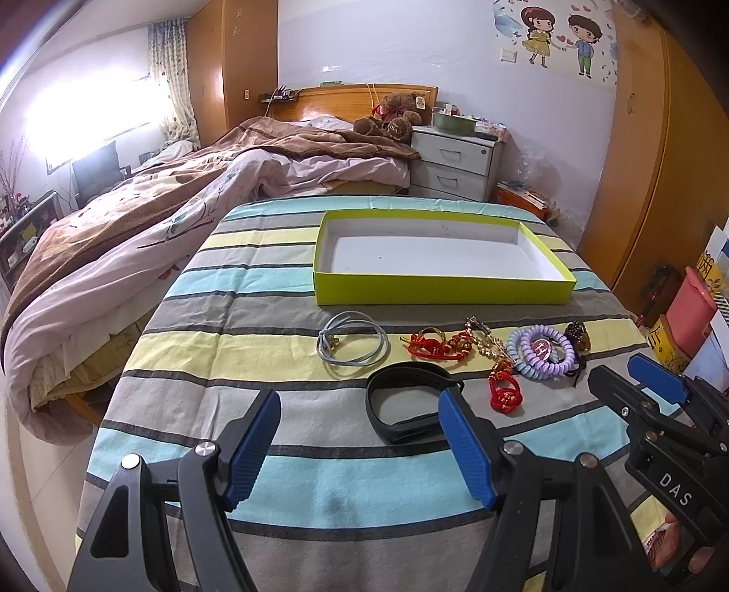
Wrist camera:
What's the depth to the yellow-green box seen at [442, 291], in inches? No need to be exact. 10in.
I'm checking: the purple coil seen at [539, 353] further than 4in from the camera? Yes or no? Yes.
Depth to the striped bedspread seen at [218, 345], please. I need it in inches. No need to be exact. 8in.
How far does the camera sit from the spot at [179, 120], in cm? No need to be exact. 168cm.
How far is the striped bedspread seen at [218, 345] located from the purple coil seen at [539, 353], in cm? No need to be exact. 27cm.
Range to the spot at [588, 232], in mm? 1125mm.
